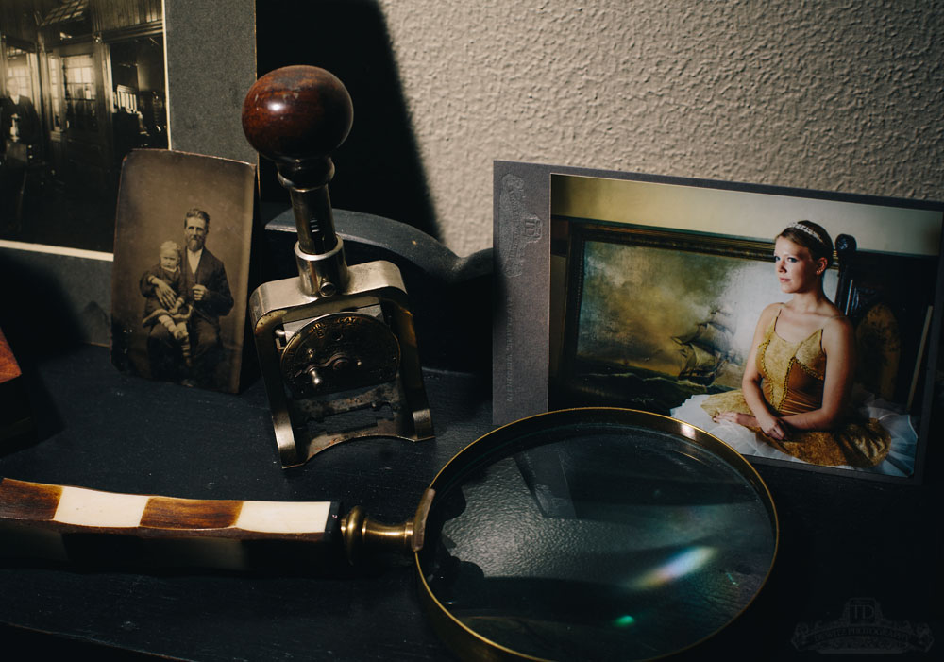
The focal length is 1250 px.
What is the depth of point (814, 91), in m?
0.440
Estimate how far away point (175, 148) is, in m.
0.475
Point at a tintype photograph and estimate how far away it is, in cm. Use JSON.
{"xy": [181, 268], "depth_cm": 47.6}
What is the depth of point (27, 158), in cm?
49.4
